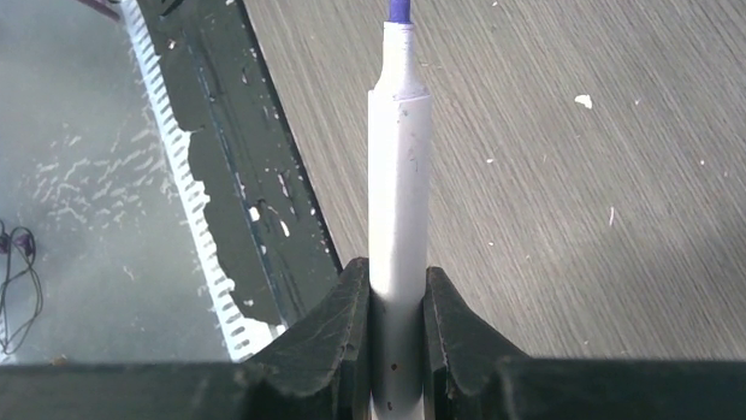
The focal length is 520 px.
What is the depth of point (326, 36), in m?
0.376
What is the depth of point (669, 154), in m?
0.265
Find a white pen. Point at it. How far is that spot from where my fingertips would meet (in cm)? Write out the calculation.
Where the fingertips would meet: at (398, 277), depth ≈ 14.9 cm
White pen: at (398, 96), depth ≈ 9.3 cm
Forward = object depth - fingertip depth = 9.3 - 14.9 = -5.6 cm
Right of the fingertips ≈ 0.1 cm
Down from the fingertips ≈ -3.9 cm
Distance = √(forward² + right² + down²) = √((-5.6)² + 0.1² + (-3.9)²) = 6.8 cm
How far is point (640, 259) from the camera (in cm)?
27.1
